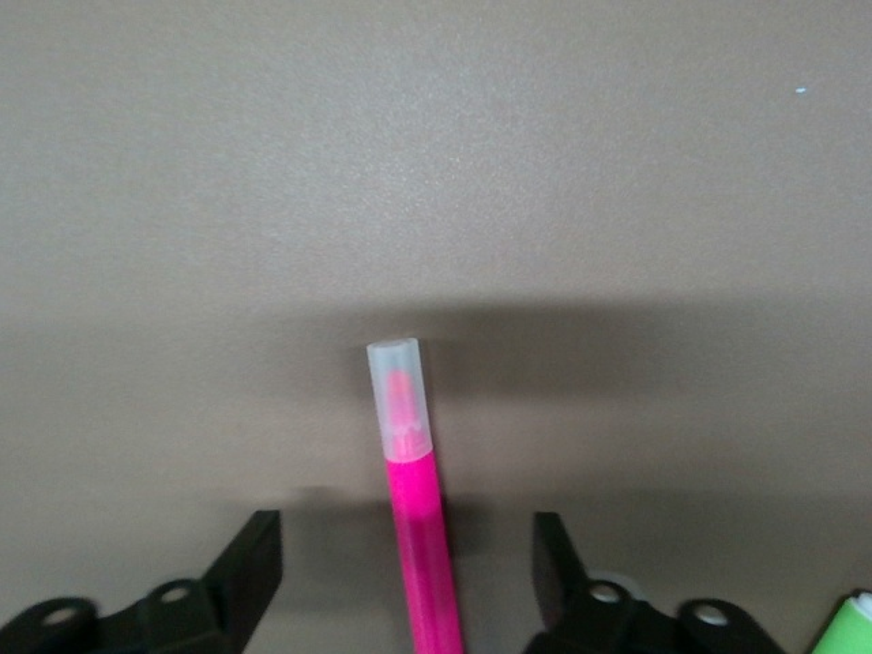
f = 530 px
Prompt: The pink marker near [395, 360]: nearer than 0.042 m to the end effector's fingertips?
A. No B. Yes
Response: A. No

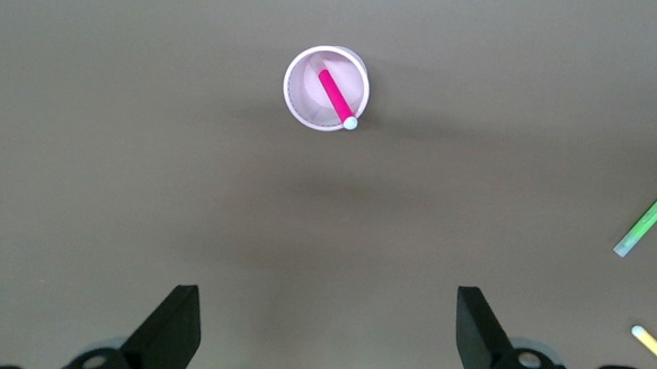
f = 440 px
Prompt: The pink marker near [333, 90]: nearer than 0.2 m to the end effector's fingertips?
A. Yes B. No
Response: B. No

